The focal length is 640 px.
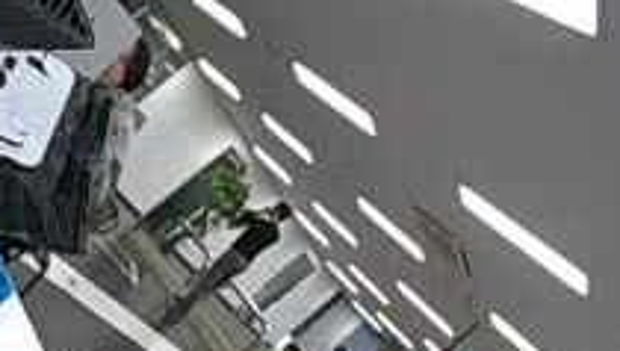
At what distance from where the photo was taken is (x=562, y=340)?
5.481 metres

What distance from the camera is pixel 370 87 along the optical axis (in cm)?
535.6

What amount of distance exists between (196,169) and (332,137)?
8.895 feet

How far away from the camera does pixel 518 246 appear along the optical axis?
4887 mm

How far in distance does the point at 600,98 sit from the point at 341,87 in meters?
3.106

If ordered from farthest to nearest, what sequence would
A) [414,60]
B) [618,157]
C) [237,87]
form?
[237,87] > [414,60] > [618,157]

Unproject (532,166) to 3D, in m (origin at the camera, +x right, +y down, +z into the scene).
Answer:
(1.402, -0.053, 4.004)

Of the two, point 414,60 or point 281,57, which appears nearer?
point 414,60

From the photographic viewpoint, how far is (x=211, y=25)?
8138 millimetres

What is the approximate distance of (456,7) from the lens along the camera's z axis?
3.632m

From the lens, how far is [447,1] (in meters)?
3.648

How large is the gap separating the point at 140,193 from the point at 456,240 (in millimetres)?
4702

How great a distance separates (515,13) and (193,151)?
6.542 meters

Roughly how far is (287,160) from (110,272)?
3.355 m

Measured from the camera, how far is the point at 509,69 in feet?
11.649

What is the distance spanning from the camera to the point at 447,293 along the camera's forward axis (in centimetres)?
714.5

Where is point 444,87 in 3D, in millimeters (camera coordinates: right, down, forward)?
(900, -587, 4325)

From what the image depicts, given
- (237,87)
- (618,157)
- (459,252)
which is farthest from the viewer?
(237,87)

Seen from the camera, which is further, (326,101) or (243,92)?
(243,92)

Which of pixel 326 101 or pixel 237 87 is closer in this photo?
pixel 326 101

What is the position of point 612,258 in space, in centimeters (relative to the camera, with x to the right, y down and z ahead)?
(188.0, 51.4, 388.8)

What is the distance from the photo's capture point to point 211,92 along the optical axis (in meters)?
9.373

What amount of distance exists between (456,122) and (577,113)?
1.272m
